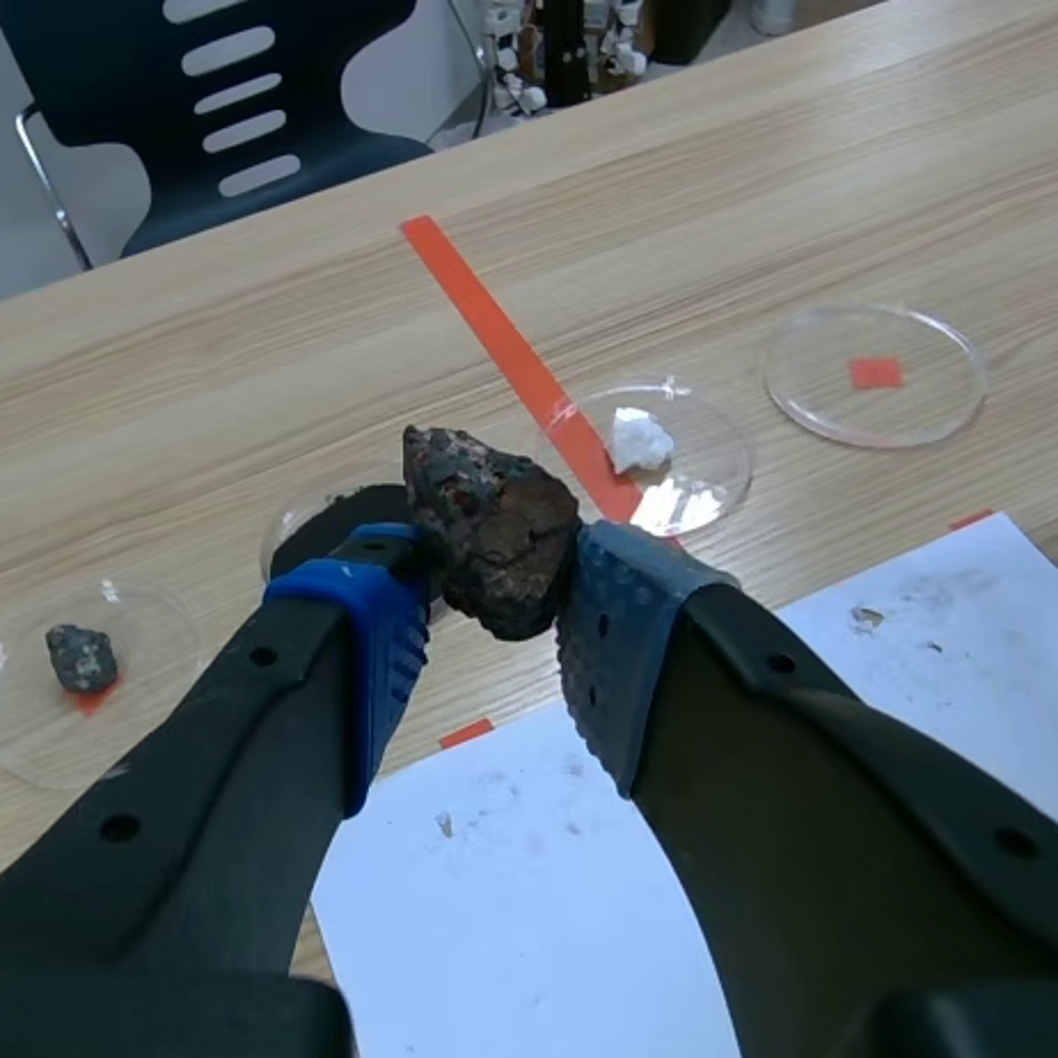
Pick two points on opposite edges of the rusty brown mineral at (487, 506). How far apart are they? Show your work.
True size ≈ 2.6 cm
Edge pixels: (448, 602), (509, 454)
Size in the image = √((509 − 448)² + (602 − 454)²) = 160 px
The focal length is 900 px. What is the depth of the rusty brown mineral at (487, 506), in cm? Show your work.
Depth = focal length × true size ÷ size in the image = 900 × 2.6 ÷ 160 = 14.6 cm
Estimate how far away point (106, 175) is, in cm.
111.5
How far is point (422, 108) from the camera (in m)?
1.87
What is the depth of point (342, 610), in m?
0.11
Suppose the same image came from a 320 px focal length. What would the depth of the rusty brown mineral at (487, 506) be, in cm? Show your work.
Depth = focal length × true size ÷ size in the image = 320 × 2.6 ÷ 160 = 5.2 cm
